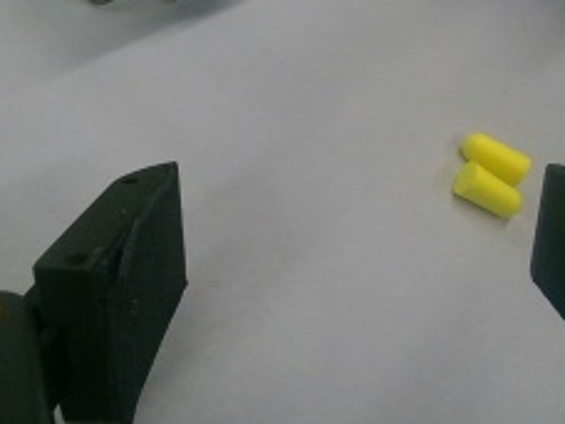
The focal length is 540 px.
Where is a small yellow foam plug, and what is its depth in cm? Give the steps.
Position in the image: (484, 150)
Edge pixels: (464, 140), (527, 175)
Size in the image = √((527 - 464)² + (175 - 140)²) = 72 px
True size ≈ 2.6 cm
Depth = focal length · true size / size in the image = 540 · 2.6 / 72 = 19.5 cm
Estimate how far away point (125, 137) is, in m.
0.149
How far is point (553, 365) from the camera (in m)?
0.176
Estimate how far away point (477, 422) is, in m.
0.155
